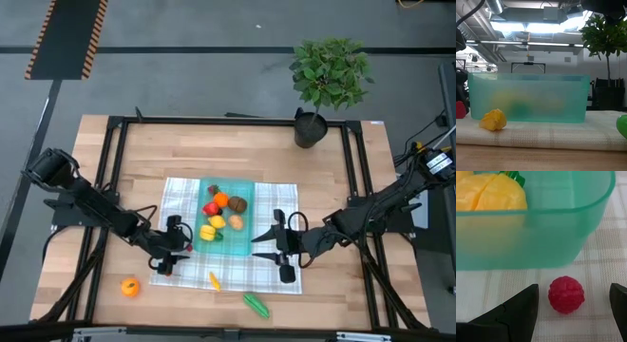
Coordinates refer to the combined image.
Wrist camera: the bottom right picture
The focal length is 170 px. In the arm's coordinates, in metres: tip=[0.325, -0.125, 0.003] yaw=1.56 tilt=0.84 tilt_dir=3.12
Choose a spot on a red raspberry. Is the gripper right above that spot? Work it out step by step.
Red raspberry: pixel (566, 294)
Going straight down, the gripper lands at: (571, 293)
Gap right in the image ≈ -0.004 m
Gap up in the image ≈ -0.005 m
Image right, in the arm's axes = (cos(yaw), sin(yaw)) = (cos(1.56), sin(1.56)) = (0.011, 1.000)
Image up, in the arm's axes = (-sin(yaw), cos(yaw)) = (-1.000, 0.011)
Move = gap right × image right + gap up × image up = -0.004 × (0.011, 1.000) + (-0.005) × (-1.000, 0.011) = (0.005, -0.004) m
Target = tip + move = (0.325, -0.125) + (0.005, -0.004) = (0.330, -0.129) m
Length of the move = √(0.005² + (-0.004)²) = 0.006 m
Lined up (within 0.02 m)? 0.006 < 0.02, so yes
